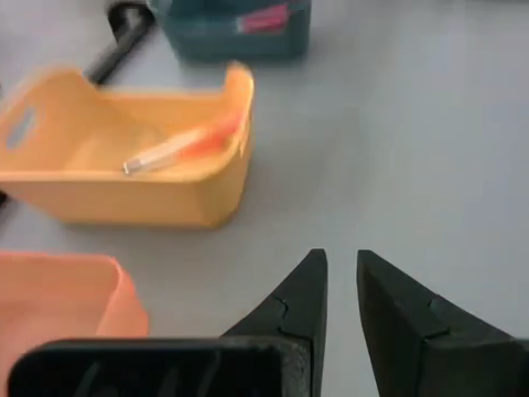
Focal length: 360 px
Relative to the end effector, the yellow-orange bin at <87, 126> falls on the left.
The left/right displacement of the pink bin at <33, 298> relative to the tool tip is 21.5 centimetres to the left.
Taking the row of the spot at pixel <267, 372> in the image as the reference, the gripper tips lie above it.
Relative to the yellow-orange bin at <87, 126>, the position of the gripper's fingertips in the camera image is lower.
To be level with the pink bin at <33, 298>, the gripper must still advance 12.4 centimetres.
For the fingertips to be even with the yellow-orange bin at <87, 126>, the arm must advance 27.3 centimetres.
